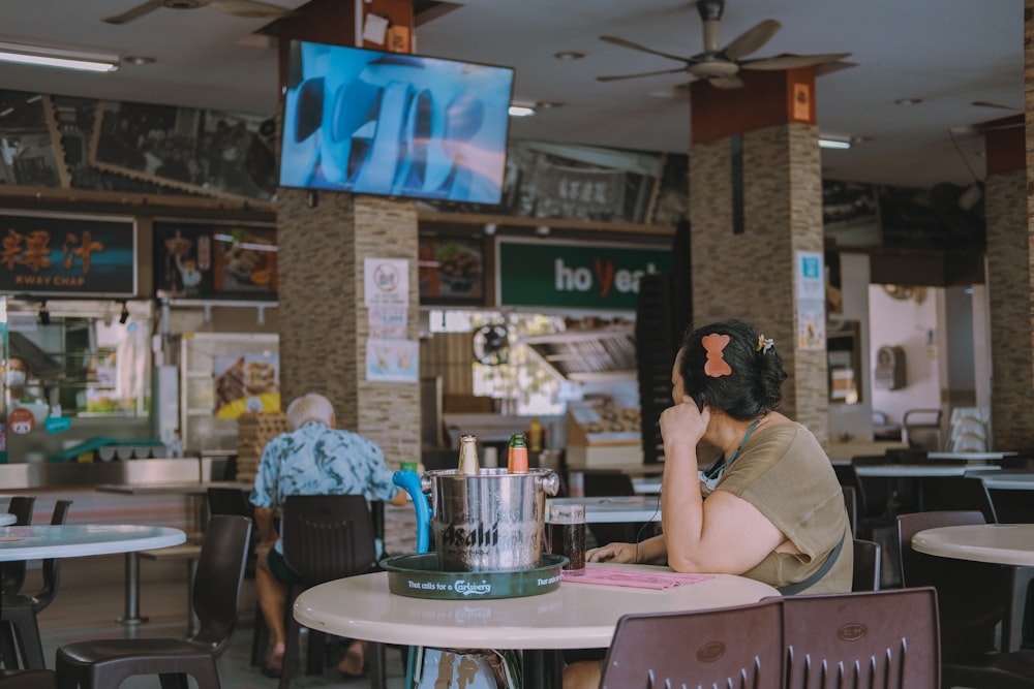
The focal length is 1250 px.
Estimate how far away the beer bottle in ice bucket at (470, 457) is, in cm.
242.4
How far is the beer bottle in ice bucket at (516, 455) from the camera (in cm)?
243.8
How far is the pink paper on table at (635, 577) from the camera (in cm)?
253.1
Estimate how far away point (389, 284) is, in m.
7.703
